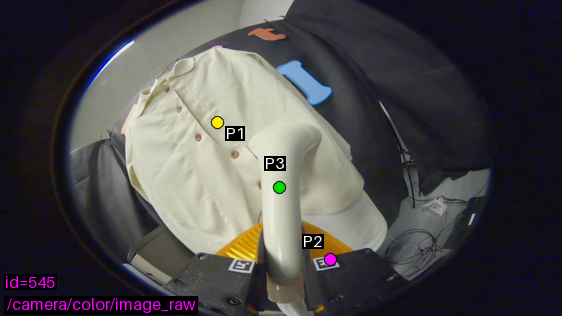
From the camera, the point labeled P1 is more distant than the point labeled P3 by 93mm.
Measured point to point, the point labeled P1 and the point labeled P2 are 258mm apart.
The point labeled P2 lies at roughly 64mm from the camera.
